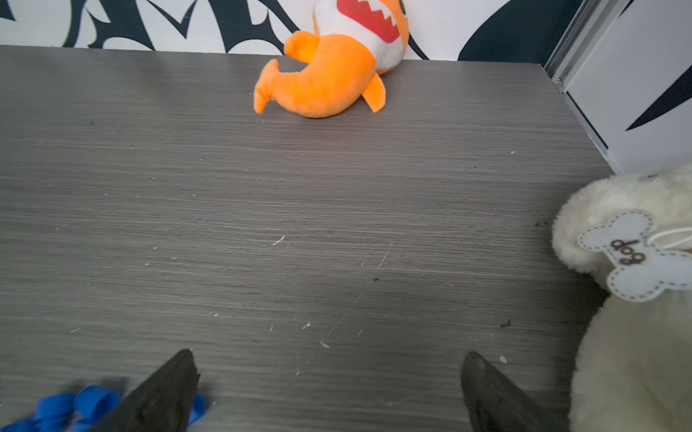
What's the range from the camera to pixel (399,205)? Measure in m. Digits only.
0.257
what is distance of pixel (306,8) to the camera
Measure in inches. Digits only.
15.3
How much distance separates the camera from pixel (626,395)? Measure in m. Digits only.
0.142
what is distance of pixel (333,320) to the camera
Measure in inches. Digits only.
7.8
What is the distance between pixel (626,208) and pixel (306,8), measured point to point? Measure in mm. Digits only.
429
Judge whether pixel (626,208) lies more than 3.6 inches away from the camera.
yes
